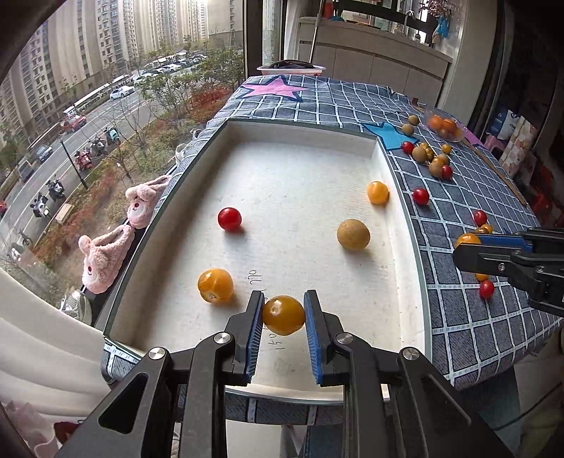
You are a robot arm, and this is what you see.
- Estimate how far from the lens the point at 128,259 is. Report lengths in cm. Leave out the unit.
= 60.3
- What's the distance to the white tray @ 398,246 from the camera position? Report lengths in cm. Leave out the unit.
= 17.7
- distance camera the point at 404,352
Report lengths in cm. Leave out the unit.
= 6.6
